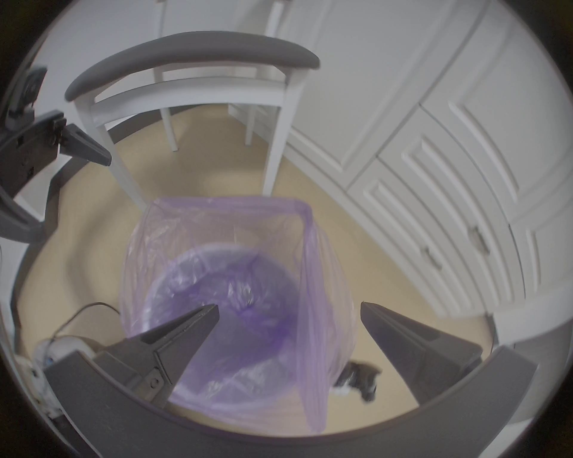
i need the depth for the spot at pixel [354, 93]
Measure in mm. A rough figure will do. Format: JSON
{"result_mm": 312}
i need the depth for the spot at pixel [195, 143]
Measure in mm. A rough figure will do. Format: JSON
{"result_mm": 581}
i need the depth for the spot at pixel [300, 106]
Measure in mm. A rough figure will do. Format: JSON
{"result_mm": 444}
